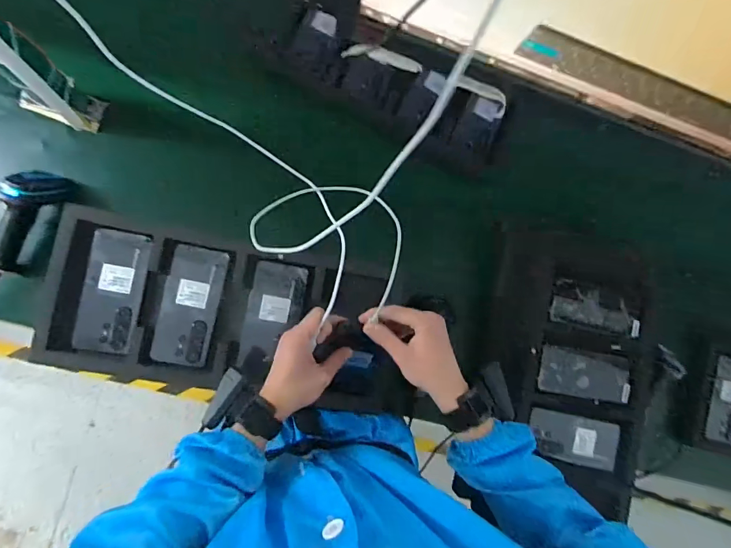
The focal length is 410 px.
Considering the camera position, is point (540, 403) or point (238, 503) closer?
point (238, 503)

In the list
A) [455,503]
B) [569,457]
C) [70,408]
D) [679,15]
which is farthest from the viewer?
[70,408]

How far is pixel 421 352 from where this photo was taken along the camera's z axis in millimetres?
474

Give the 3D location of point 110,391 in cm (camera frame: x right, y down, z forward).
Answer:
(-81.3, 37.7, 131.8)

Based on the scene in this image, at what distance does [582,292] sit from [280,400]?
0.51m

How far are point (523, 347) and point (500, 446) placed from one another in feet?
0.85

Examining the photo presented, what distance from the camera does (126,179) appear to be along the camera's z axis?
0.75 metres

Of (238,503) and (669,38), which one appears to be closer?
(238,503)

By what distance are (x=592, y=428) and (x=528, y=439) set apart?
31.0 centimetres

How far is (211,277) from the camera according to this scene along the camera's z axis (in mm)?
596

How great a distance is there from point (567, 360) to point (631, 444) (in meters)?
0.17

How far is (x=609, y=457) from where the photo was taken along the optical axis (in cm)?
64.8

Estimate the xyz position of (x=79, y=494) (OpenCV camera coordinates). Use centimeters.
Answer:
(-87.4, 67.4, 126.2)

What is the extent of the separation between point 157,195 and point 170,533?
0.60 meters

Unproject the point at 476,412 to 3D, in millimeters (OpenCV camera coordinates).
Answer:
(119, 149, 445)

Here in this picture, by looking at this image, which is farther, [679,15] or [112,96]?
[112,96]

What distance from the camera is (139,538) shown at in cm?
37.0

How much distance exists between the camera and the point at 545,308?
2.139 feet

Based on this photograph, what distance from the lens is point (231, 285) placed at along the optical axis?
0.60 metres

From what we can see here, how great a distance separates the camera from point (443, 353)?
476mm

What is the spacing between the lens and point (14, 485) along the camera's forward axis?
1.24 meters

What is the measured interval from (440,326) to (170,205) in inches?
23.26

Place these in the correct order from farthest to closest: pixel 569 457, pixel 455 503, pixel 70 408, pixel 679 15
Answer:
1. pixel 70 408
2. pixel 569 457
3. pixel 679 15
4. pixel 455 503
